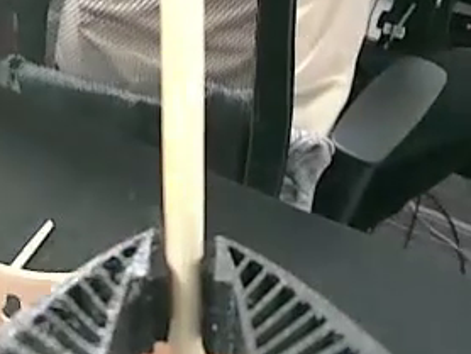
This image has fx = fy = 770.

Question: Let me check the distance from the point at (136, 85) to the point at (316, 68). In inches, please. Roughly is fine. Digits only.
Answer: 8

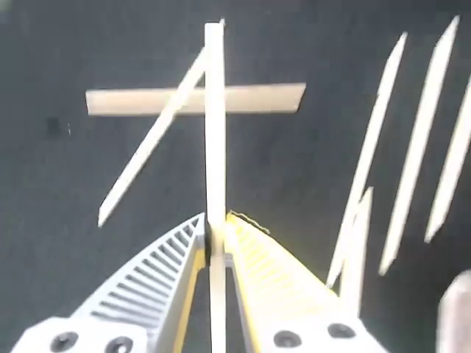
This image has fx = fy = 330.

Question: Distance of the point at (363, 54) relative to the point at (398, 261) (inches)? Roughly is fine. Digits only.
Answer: 7

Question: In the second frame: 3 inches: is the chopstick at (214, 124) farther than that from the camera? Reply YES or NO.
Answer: YES

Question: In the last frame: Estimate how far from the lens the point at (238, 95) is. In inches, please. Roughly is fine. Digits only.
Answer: 12

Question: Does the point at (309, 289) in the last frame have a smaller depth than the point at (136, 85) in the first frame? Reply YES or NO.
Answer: YES

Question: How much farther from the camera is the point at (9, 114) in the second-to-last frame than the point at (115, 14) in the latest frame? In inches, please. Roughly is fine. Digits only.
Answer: 11

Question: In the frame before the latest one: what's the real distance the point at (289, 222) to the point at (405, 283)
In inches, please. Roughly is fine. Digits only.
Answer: 4

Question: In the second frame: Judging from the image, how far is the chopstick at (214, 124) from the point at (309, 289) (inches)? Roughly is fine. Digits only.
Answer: 3

